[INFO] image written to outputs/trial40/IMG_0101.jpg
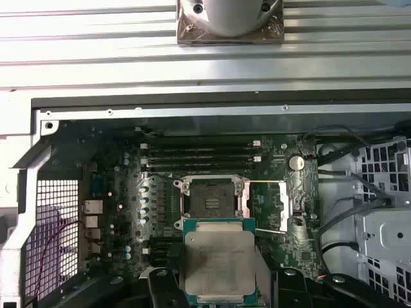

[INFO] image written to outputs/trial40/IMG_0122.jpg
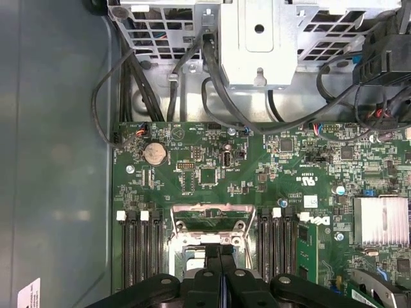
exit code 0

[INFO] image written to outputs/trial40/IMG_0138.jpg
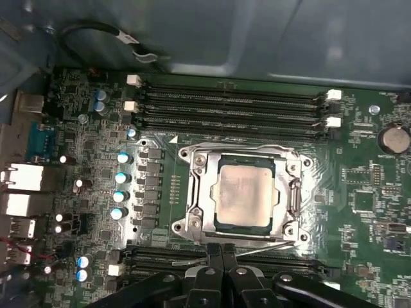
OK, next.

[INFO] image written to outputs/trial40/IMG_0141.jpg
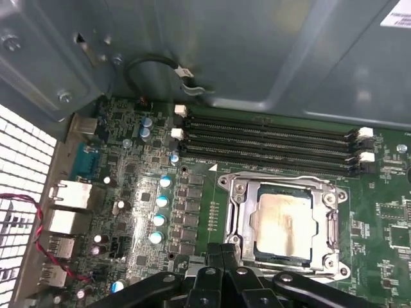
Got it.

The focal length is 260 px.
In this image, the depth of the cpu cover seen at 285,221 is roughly 18.6 centimeters.
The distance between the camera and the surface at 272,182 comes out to 19.9 centimeters.
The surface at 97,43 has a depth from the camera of 14.8 centimeters.
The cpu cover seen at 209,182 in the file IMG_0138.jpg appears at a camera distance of 18.7 centimeters.
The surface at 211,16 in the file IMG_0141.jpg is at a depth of 13.2 centimeters.
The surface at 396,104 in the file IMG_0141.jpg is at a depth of 18.5 centimeters.
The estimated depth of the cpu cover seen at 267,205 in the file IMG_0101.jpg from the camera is 33.9 centimeters.
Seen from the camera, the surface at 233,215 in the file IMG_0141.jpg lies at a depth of 19.0 centimeters.
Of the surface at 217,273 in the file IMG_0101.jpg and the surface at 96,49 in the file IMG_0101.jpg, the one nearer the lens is the surface at 217,273 in the file IMG_0101.jpg.
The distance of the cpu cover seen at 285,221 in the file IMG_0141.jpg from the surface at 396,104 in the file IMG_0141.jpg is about 11.8 centimeters.
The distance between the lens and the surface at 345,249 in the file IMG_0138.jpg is 18.7 centimeters.
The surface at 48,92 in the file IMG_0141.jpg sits 13.6 centimeters from the camera.
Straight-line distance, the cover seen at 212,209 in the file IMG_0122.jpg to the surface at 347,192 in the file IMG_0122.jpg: 12.9 centimeters.
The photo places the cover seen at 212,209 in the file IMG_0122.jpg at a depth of 23.6 centimeters.
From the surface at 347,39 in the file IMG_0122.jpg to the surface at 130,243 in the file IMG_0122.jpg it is 25.7 centimeters.
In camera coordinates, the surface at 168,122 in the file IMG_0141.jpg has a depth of 21.5 centimeters.
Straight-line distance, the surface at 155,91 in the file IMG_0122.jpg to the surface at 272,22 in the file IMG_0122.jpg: 13.5 centimeters.
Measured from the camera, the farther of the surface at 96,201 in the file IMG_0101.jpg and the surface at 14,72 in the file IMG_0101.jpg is the surface at 14,72 in the file IMG_0101.jpg.
